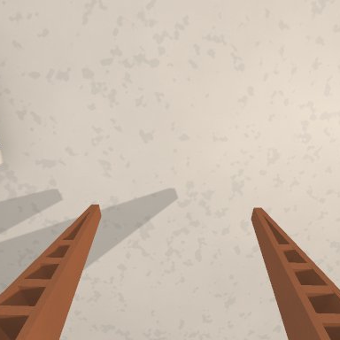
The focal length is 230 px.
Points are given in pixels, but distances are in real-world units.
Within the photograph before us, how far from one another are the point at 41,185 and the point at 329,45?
20.2 cm

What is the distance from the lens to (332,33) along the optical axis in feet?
0.461

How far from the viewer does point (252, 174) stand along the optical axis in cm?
15.6

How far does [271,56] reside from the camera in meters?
0.141

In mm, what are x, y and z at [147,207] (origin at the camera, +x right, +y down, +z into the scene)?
(-15, 26, 155)

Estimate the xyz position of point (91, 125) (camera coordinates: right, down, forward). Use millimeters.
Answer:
(-48, -27, 141)

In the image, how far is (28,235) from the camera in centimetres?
15.3

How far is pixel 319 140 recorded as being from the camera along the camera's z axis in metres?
0.155

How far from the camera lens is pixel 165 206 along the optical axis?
6.15 inches

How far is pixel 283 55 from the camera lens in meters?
0.141

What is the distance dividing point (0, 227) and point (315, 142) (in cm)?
21.7

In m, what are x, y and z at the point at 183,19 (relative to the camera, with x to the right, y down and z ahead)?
(0.008, -0.087, 0.132)

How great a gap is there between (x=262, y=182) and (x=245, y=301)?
0.097 meters

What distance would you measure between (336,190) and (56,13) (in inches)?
8.39

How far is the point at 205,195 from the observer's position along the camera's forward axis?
15.7 centimetres

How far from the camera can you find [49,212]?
0.150 metres
